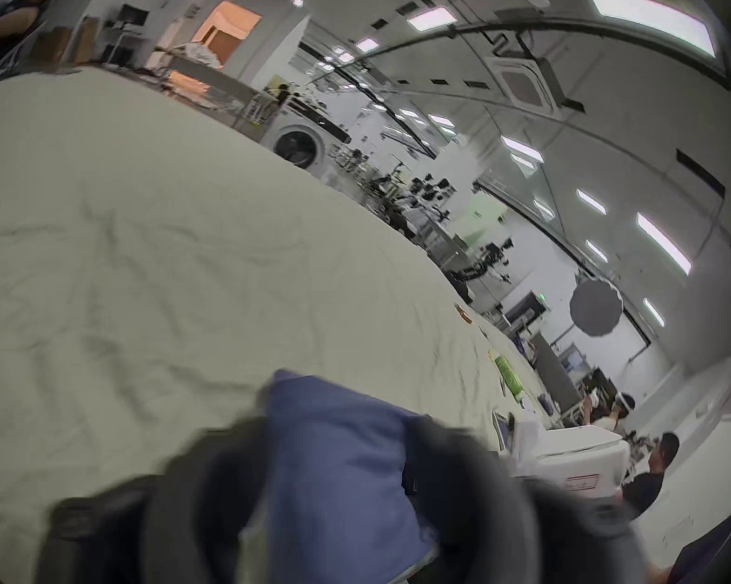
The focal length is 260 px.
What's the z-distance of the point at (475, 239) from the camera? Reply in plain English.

Looking through the camera, the point at (475, 239) is about 539 centimetres away.

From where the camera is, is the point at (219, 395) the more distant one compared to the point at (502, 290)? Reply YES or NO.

NO

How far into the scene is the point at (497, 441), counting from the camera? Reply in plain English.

From where the picture was taken, the point at (497, 441) is about 46 centimetres away.

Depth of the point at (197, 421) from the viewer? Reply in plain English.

Seen from the camera, the point at (197, 421) lies at a depth of 14 centimetres.

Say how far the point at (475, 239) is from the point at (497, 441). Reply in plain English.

The direct distance between the point at (475, 239) and the point at (497, 441) works out to 556 centimetres.

